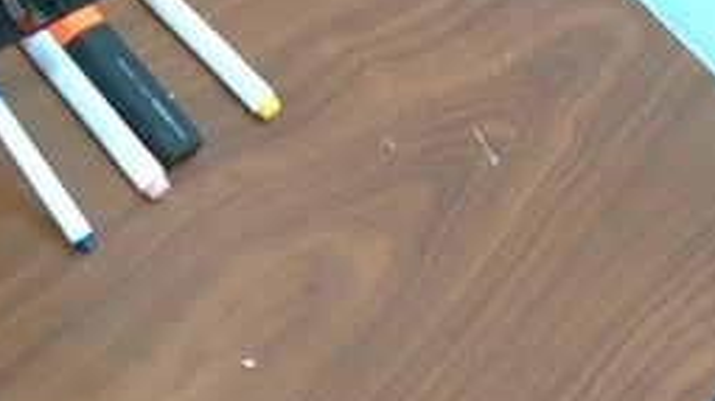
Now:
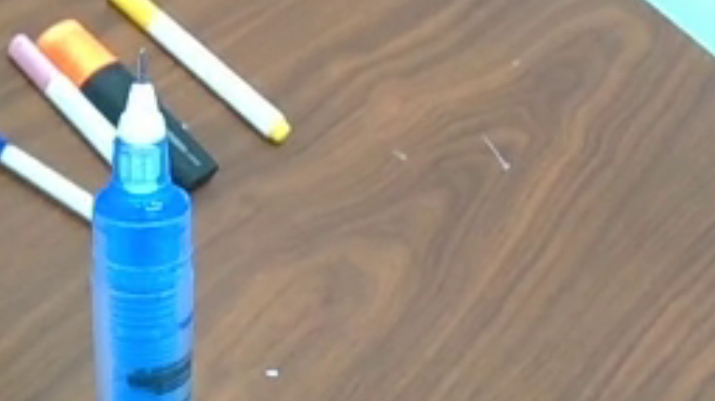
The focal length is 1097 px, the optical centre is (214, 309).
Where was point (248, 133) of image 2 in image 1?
[236, 107]
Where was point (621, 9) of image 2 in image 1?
[615, 8]
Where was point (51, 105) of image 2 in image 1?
[32, 62]
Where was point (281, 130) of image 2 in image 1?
[271, 107]
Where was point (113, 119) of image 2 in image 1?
[97, 82]
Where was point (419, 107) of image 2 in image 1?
[410, 94]
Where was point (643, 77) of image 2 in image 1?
[633, 79]
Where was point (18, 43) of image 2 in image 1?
out of view
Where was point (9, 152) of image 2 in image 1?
out of view
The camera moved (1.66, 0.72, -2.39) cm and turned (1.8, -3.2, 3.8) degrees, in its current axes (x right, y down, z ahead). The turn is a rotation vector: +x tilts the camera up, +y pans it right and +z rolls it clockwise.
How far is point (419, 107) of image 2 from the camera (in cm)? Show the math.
In image 1: (410, 94)
Lens distortion: small
With the camera's turn undone = (410, 94) rotated by (-1.8, 3.2, -3.8) degrees = (459, 113)
Parallax in x = 459 - 419 = 40 px
Pixels from centre = 459 - 214 = 245 px
Depth = (focal length * move right - pixels from centre * move ahead) / parallax = (1097 * 1.66 - 245 * (-2.39)) / 40 = (1821.02 - (-585.55)) / 40 = 2406.57 / 40 = 60.2 cm
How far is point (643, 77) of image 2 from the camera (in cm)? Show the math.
In image 1: (633, 79)
Lens distortion: small
With the camera's turn undone = (633, 79) rotated by (-1.8, 3.2, -3.8) degrees = (686, 80)
Parallax in x = 686 - 643 = 43 px
Pixels from centre = 686 - 214 = 472 px
Depth = (focal length * move right - pixels from centre * move ahead) / parallax = (1097 * 1.66 - 472 * (-2.39)) / 43 = (1821.02 - (-1128.08)) / 43 = 2949.1 / 43 = 68.6 cm
